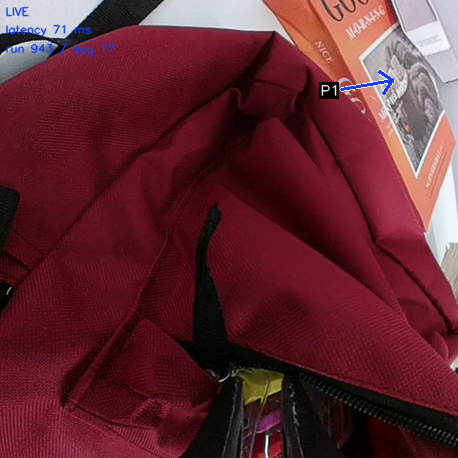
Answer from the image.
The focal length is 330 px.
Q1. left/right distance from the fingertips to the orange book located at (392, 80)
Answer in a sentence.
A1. That's 122 mm to the right.

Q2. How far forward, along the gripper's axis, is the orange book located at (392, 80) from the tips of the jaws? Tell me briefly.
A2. Approx. 260 mm.

